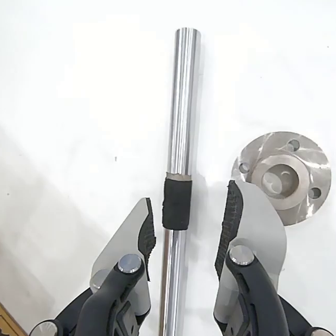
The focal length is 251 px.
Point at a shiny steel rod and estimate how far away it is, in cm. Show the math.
Pixel: (182, 103)
Edge pixels: (164, 192), (191, 194)
Span in the image = sqrt((191 - 164)**2 + (194 - 192)**2) = 27 px
True span ~ 1.7 cm
Depth = focal length * true span / span in the image = 251 * 1.7 / 27 = 15.8 cm
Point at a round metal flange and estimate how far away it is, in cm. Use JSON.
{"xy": [281, 176], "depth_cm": 13.7}
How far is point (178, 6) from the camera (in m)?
0.156
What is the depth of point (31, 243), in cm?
22.7
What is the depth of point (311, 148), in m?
0.137
